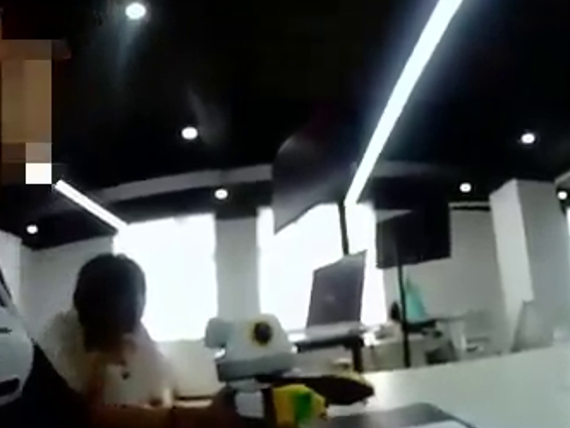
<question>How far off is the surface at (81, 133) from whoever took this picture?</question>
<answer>~340.8cm</answer>
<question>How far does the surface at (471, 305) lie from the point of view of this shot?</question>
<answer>~434.6cm</answer>
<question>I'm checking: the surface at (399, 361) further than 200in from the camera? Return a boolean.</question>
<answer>False</answer>
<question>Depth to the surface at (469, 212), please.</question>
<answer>~485.6cm</answer>
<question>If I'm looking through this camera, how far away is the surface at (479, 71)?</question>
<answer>~269.2cm</answer>
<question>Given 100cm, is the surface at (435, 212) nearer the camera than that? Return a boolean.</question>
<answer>False</answer>
